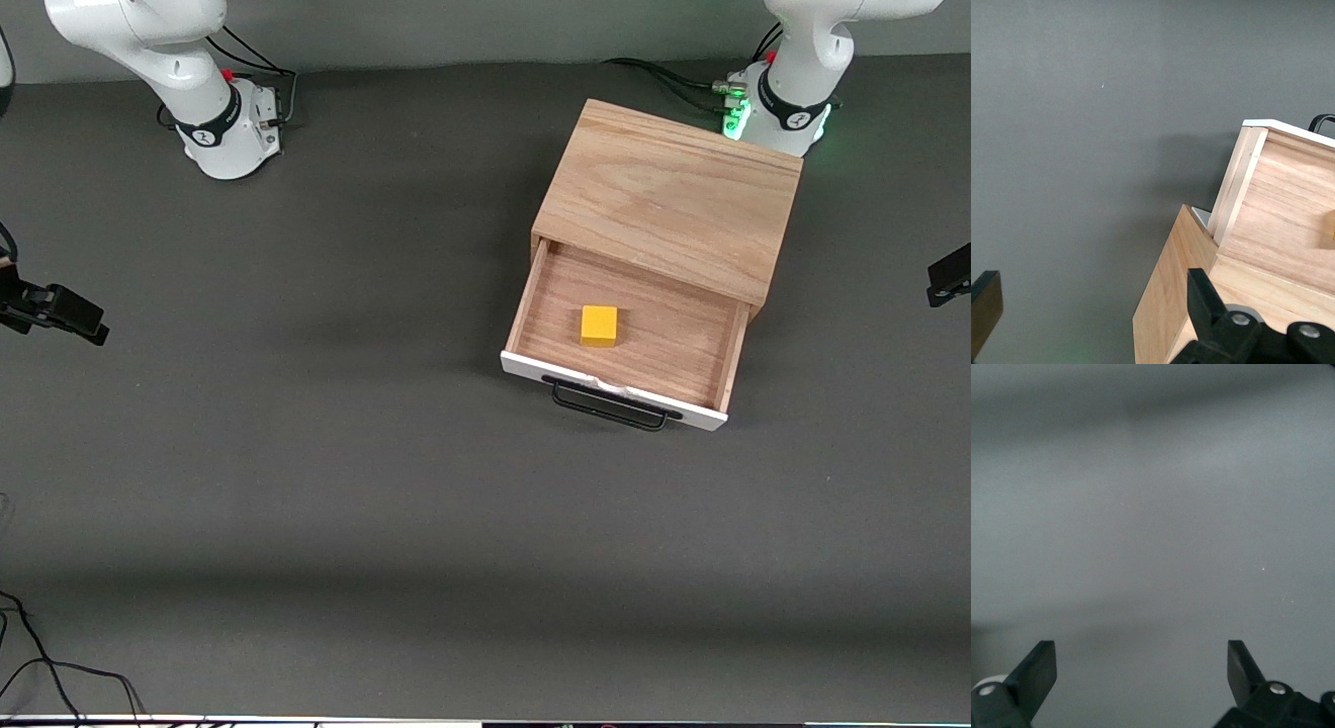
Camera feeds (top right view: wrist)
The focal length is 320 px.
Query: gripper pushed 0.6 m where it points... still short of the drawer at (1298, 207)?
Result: Nope.
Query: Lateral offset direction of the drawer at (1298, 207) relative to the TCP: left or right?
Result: My answer: right.
